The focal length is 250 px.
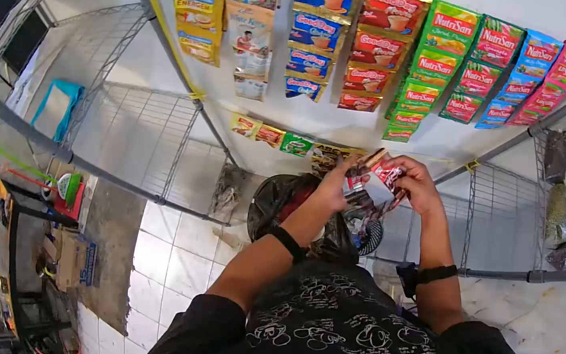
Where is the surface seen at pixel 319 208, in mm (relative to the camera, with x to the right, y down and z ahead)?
(65, 57, 443)

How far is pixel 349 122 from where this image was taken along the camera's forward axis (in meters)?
0.664

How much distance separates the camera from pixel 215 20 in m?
0.355

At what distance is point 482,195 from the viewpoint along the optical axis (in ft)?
1.718

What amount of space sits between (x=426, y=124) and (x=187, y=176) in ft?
3.236

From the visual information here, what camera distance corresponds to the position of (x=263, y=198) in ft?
3.326

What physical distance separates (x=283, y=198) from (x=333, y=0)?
0.731m

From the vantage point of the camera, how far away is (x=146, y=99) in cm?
74.1

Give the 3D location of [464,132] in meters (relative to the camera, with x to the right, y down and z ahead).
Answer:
(0.444, -0.105, 0.476)

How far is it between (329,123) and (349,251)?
1.482ft

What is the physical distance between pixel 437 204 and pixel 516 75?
0.280 metres

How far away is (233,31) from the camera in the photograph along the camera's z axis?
1.163ft

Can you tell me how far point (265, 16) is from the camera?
314mm

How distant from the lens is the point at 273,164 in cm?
146.1

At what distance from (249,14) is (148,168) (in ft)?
2.019

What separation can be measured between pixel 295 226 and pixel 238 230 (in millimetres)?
1176

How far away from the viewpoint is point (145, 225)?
148.5 centimetres

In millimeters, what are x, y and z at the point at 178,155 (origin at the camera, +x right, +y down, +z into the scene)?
(-310, -58, 675)
